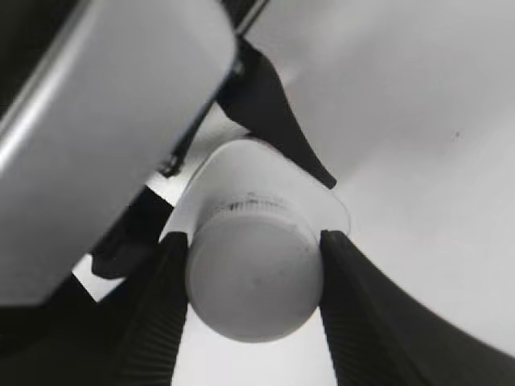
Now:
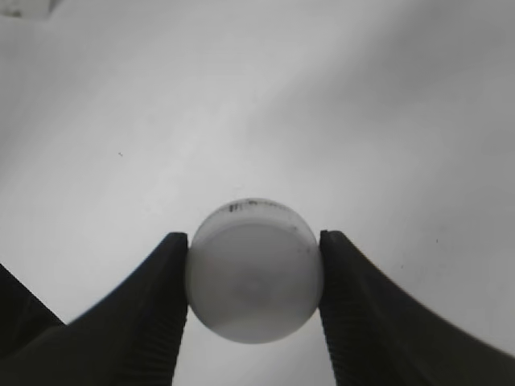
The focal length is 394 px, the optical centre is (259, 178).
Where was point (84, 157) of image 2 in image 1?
hidden
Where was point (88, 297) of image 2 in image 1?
out of view
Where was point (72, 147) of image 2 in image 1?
hidden
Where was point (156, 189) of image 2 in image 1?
hidden
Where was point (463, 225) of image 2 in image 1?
out of view
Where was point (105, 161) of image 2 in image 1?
hidden
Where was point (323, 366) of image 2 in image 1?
out of view
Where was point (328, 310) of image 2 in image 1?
on the gripper
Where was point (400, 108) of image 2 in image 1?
out of view
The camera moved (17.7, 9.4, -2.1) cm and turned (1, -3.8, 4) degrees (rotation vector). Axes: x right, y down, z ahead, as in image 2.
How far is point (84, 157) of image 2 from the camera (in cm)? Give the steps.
Match in image 1: hidden, so can't triangulate
Estimated depth ≈ 26.8 cm
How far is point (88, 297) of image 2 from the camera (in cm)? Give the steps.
Match in image 1: out of view, so can't triangulate
Estimated depth ≈ 29.8 cm
